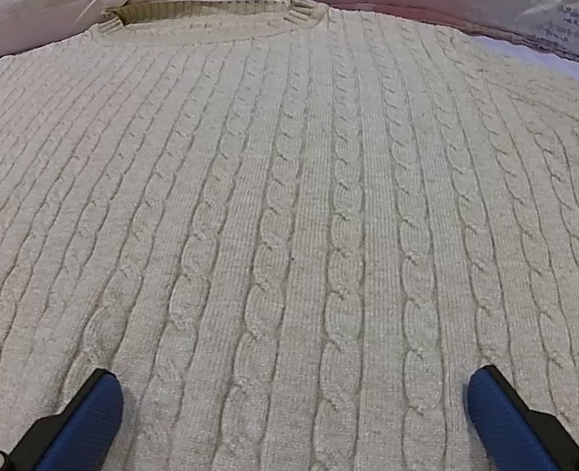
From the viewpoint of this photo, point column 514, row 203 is 15.6 cm away.
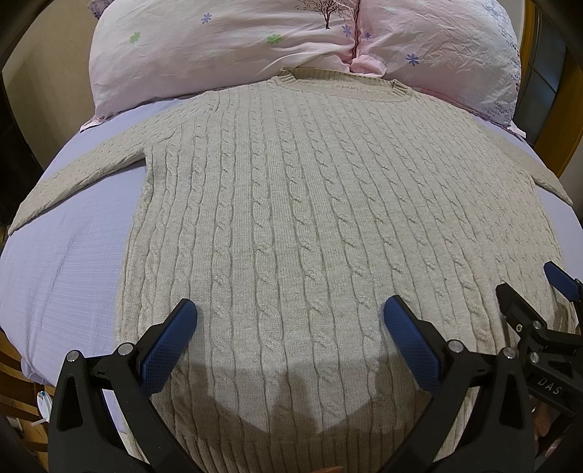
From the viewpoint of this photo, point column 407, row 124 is 20.2 cm away.
